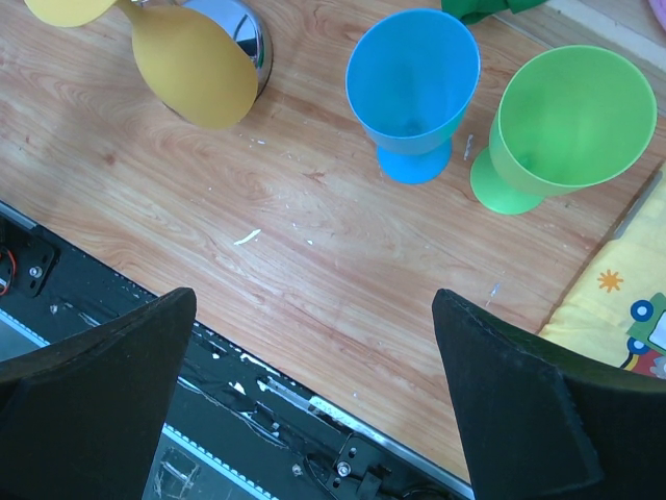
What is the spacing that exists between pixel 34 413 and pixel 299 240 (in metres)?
0.368

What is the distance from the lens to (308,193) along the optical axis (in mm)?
436

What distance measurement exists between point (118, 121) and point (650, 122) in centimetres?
52.3

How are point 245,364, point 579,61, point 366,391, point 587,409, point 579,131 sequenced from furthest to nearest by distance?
point 245,364, point 366,391, point 579,131, point 579,61, point 587,409

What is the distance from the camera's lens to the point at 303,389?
1.400 feet

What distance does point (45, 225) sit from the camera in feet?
1.671

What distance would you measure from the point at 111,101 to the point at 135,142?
0.213 ft

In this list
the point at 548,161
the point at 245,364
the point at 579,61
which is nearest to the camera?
the point at 579,61

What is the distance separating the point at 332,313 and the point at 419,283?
0.095 m

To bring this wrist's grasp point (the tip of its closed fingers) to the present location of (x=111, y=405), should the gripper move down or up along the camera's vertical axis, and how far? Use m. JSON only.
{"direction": "down", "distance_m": 0.018}

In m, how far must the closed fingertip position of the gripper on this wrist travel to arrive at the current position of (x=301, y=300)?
0.286

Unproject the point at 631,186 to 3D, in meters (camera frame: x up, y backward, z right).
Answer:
(0.056, -0.370, 0.278)

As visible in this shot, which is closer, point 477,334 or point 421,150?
point 477,334

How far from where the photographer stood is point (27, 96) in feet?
1.727

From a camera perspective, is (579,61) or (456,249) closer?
(579,61)

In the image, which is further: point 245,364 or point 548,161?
point 245,364

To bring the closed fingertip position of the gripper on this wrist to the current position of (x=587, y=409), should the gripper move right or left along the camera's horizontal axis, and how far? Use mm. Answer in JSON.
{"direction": "right", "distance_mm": 47}

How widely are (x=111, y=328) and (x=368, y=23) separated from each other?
1.412ft

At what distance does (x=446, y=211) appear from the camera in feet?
1.327

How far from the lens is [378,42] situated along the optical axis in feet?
0.885

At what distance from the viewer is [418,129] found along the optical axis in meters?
0.355

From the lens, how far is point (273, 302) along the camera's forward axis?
438mm

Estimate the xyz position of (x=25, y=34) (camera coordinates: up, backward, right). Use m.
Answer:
(0.281, -0.532, -0.403)

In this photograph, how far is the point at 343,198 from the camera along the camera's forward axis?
0.428m

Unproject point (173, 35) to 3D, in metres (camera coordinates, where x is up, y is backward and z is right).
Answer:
(0.150, -0.285, -0.111)

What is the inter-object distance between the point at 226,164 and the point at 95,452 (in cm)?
40.2

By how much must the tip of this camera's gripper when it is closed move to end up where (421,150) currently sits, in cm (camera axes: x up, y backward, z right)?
(8.8, -13.9, 7.2)
